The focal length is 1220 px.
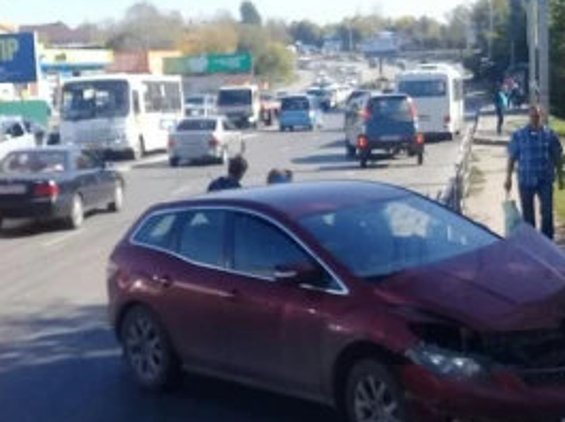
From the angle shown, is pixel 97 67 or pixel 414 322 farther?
pixel 97 67

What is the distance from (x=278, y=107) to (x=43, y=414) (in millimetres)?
18261

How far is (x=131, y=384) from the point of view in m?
4.61

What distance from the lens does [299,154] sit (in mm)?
14852

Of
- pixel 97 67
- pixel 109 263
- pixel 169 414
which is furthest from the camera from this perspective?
pixel 97 67

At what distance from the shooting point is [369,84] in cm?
1522

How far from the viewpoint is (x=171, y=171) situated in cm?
1357

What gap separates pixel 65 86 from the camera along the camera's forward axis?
14.8 meters

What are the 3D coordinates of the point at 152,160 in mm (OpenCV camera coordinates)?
(-1519, -584, 14219)

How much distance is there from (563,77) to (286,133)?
5.13 meters

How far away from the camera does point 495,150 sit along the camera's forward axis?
14.2 meters

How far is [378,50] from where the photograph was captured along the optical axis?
1233cm

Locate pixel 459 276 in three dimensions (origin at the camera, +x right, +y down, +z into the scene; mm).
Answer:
(823, 304, 5716)

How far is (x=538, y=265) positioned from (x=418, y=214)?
2.74 feet

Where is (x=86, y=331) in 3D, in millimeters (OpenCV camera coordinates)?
(-825, 506, 5104)

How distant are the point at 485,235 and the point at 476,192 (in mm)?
4931

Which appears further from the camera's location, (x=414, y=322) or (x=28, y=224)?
(x=28, y=224)

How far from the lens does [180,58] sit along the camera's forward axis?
15.5 meters

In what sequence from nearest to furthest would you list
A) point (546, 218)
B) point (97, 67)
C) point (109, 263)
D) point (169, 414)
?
point (169, 414), point (109, 263), point (546, 218), point (97, 67)

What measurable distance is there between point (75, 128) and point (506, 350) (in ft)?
33.5

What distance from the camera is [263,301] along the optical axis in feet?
17.6

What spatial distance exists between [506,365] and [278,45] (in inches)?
361
